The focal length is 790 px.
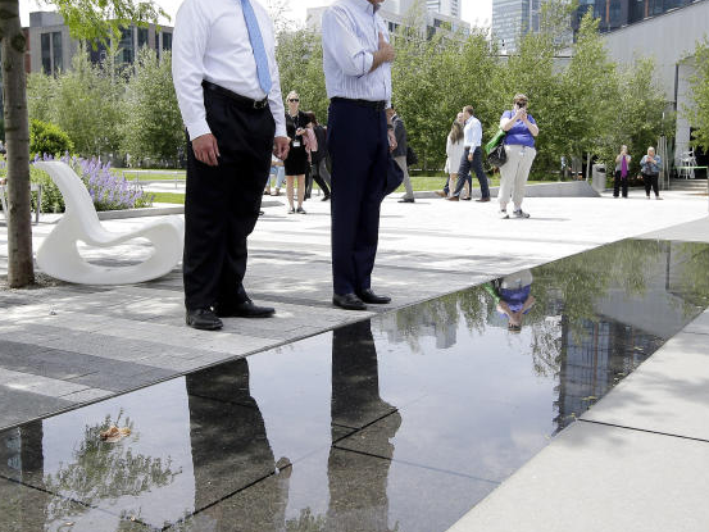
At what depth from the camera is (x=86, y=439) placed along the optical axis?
2.92 m

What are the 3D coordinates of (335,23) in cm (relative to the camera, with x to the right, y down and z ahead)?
(-12, -150, 494)

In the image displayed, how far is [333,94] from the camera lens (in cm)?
510

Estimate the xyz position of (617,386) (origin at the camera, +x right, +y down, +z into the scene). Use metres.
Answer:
(1.16, 0.53, 3.45)

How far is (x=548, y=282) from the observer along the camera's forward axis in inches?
249

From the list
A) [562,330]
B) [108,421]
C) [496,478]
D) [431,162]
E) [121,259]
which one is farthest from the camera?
[431,162]

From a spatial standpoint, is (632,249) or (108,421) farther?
(632,249)

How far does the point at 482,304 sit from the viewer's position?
546 cm

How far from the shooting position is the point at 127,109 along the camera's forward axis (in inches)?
2059

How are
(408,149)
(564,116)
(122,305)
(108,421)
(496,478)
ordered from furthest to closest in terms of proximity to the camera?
(564,116) → (408,149) → (122,305) → (108,421) → (496,478)

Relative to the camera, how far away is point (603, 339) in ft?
14.3

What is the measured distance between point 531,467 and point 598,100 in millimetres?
31995

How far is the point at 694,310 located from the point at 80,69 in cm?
5854

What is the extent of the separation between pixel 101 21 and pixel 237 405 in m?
5.50

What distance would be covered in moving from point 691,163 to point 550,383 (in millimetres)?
43040

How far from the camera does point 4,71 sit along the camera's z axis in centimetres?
631

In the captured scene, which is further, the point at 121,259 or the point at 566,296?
the point at 121,259

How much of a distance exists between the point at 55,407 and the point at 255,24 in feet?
8.39

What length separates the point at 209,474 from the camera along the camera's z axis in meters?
2.58

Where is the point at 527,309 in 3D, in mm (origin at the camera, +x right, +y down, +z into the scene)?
(1157, 291, 5242)

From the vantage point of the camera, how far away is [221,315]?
514 centimetres

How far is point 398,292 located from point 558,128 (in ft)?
86.8
